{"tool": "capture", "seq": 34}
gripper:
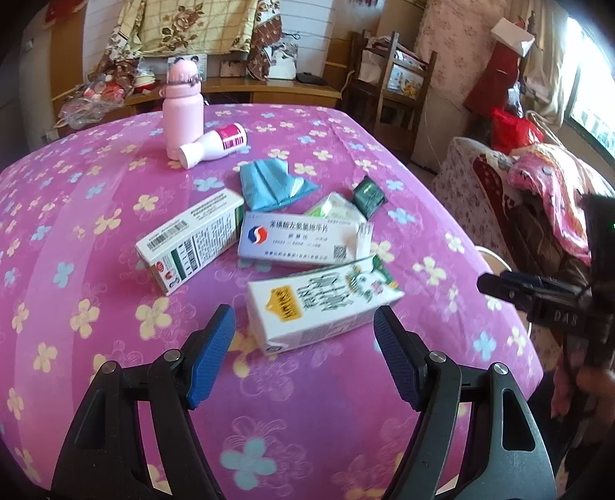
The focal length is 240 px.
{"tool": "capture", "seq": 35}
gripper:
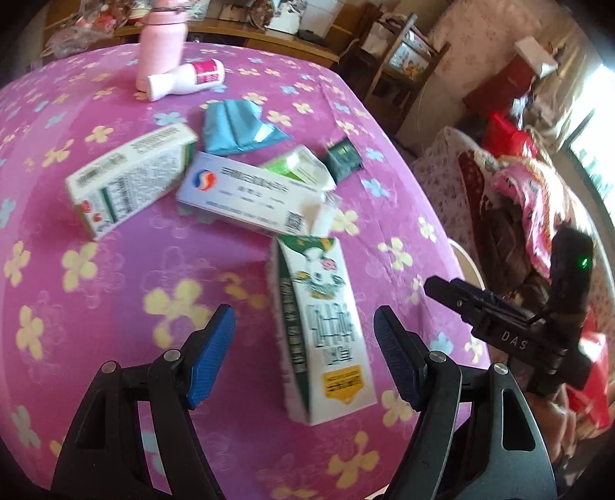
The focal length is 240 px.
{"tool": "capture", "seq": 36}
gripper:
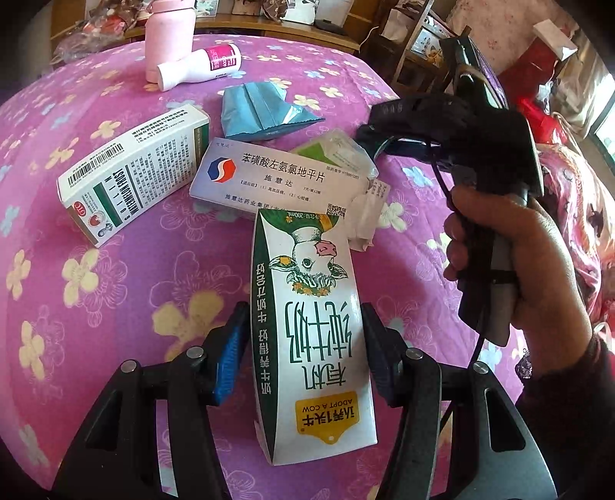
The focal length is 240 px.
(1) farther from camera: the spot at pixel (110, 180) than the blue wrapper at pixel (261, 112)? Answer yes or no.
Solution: no
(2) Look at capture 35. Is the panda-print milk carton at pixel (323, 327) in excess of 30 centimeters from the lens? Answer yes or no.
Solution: no
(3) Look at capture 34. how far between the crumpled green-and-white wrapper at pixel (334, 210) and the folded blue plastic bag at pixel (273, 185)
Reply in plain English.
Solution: They're about 8 centimeters apart.
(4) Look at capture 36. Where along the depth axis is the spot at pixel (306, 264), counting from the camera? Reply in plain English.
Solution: The depth is 11 centimeters.
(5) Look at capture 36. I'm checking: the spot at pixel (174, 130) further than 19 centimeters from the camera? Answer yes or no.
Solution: no
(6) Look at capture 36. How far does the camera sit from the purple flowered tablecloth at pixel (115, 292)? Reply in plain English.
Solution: 11 centimeters from the camera.
